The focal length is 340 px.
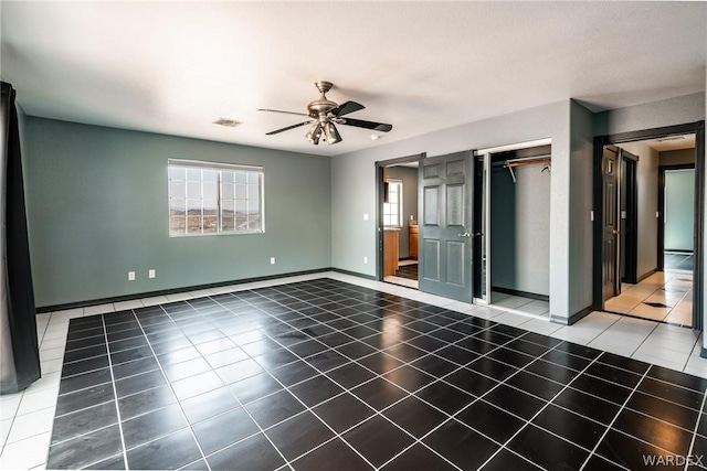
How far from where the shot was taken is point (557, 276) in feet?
12.7

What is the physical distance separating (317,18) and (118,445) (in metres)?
2.77

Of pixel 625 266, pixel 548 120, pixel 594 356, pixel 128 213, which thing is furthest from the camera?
pixel 625 266

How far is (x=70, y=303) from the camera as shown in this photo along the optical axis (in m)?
4.57

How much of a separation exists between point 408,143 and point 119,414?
16.2 ft

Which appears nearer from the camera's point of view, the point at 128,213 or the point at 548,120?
the point at 548,120

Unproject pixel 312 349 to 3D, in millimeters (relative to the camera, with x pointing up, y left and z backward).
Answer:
(-1061, 386, -3188)

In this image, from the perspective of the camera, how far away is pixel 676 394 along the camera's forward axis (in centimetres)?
235

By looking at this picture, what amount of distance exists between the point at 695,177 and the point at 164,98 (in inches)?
228

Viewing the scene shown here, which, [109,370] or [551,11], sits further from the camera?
[109,370]

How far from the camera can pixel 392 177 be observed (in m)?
8.57

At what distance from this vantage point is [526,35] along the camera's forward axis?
2391 mm

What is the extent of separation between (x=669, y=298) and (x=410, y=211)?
17.6ft

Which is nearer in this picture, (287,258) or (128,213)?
(128,213)

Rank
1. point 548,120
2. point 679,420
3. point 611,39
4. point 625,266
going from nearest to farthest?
point 679,420, point 611,39, point 548,120, point 625,266

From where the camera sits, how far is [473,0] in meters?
1.99

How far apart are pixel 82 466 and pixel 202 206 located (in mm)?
4536

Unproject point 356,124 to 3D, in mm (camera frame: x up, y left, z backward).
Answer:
(1089, -27, -3334)

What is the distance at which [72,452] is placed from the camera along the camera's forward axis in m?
1.82

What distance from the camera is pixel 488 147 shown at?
4.46 metres

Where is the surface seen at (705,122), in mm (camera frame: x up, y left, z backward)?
(1034, -3230, -3137)

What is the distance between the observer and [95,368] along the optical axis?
9.29ft

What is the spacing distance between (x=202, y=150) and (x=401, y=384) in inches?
193
